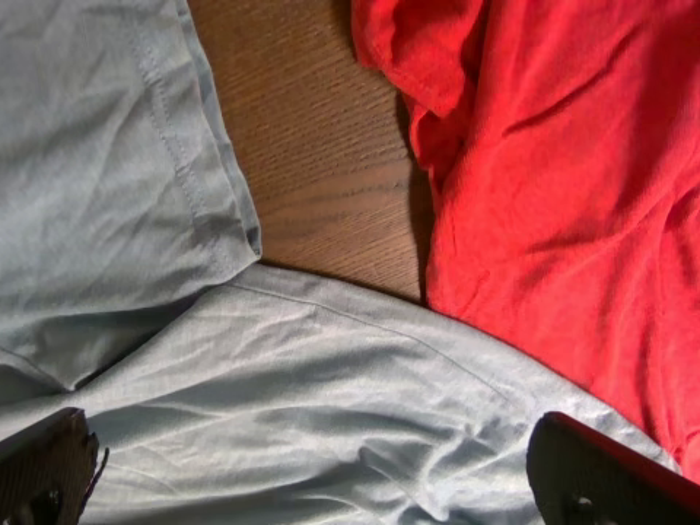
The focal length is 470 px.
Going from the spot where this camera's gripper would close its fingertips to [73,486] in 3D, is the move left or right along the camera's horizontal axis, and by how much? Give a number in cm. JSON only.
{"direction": "left", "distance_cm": 4.4}

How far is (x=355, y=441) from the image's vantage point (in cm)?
27.7

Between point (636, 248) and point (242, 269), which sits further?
point (636, 248)

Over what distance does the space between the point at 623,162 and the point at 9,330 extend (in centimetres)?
29.9

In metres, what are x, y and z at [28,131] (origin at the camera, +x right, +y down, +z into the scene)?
(-0.131, -0.053, 0.181)

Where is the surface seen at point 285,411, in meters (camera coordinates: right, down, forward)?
(-0.036, 0.082, 0.259)

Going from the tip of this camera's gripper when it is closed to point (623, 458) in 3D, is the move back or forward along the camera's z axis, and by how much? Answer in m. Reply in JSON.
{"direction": "back", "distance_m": 0.019}

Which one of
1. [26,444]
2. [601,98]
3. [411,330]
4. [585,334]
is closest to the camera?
[26,444]

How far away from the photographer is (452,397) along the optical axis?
27.6 cm

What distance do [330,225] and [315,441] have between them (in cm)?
12.9

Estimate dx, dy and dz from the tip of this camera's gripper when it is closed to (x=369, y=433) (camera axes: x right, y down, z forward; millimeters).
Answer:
(19, 65, 182)

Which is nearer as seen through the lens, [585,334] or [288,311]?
[288,311]

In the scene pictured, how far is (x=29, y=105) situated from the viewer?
0.584 ft

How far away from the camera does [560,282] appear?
0.255 metres

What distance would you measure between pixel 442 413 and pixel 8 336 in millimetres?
233

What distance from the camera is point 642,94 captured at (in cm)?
21.6

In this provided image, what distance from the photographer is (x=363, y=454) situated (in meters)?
0.285

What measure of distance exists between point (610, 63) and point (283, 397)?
0.722 ft

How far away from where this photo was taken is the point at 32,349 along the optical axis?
8.49 inches

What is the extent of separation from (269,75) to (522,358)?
0.200 meters

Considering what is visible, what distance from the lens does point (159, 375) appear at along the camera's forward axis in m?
0.233

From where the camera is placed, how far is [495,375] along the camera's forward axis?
27.4cm

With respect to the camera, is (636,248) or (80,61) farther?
(636,248)

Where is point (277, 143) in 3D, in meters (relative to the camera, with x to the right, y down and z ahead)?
(-0.032, -0.052, 0.205)

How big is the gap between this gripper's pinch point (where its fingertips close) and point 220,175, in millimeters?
140

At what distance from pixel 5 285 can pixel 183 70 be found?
127 mm

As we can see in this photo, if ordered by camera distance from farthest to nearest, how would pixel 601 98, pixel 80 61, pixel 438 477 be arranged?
pixel 438 477, pixel 601 98, pixel 80 61
